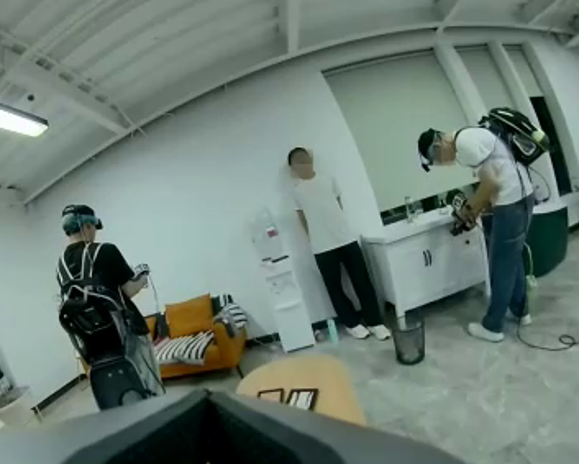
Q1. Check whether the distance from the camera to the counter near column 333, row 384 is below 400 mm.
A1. No.

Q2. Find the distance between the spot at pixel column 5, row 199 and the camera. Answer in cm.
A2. Estimated at 175.3 cm.

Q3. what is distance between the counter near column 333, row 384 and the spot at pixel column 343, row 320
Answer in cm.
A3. I get 126.7 cm.

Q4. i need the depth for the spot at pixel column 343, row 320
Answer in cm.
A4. Roughly 205.6 cm from the viewpoint.

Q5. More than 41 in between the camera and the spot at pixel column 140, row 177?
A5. Yes.

